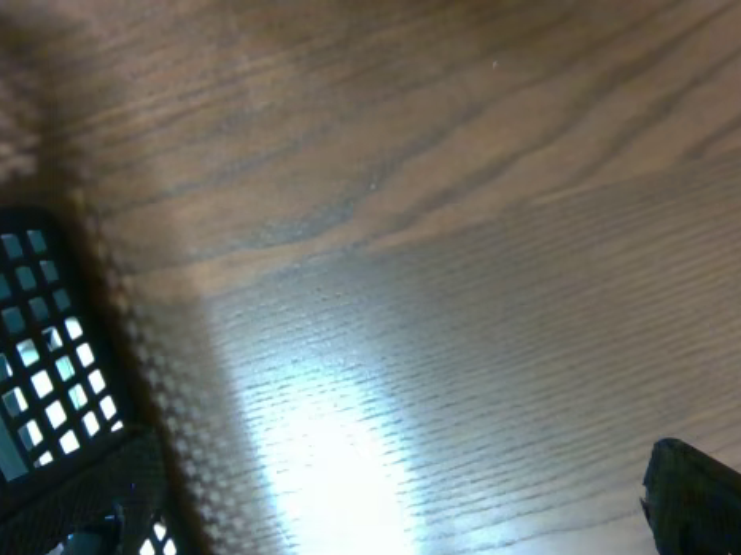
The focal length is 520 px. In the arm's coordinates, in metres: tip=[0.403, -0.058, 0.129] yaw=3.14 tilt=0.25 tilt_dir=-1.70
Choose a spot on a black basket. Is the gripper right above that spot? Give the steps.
Black basket: at (2, 336)
Going straight down, the gripper lands at: (390, 304)
Gap right in the image ≈ -0.128 m
Gap up in the image ≈ 0.003 m
Image right, in the arm's axes = (cos(yaw), sin(yaw)) = (cos(3.14), sin(3.14)) = (-1.000, 0.002)
Image up, in the arm's axes = (-sin(yaw), cos(yaw)) = (-0.002, -1.000)
Move = gap right × image right + gap up × image up = -0.128 × (-1.000, 0.002) + 0.003 × (-0.002, -1.000) = (0.128, -0.003) m
Target = tip + move = (0.403, -0.058) + (0.128, -0.003) = (0.531, -0.061) m
Distance to move = √(0.128² + (-0.003)²) = 0.128 m
Lined up (within 0.02 m)? 0.128 ≥ 0.02, so no
